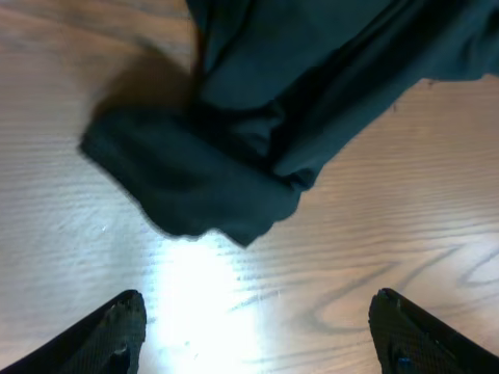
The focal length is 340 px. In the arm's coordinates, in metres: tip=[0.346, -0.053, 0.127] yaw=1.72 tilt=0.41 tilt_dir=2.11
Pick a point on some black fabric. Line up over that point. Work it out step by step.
Black fabric: at (313, 61)
Spot straight below the gripper: (184, 189)
Offset right in the picture ≈ 0.086 m
Offset up in the picture ≈ 0.072 m
Picture right, in the arm's axes = (cos(yaw), sin(yaw)) = (cos(1.72), sin(1.72)) = (-0.149, 0.989)
Picture up, in the arm's axes = (-sin(yaw), cos(yaw)) = (-0.989, -0.149)
Move = offset right · picture right + offset up · picture up = 0.086 · (-0.149, 0.989) + 0.072 · (-0.989, -0.149) = (-0.084, 0.074) m
New position = tip + move = (0.346, -0.053) + (-0.084, 0.074) = (0.262, 0.021) m
Length of the move = √((-0.084)² + 0.074²) = 0.112 m
Lined up before the move (within 0.02 m)? 0.112 ≥ 0.02, so no
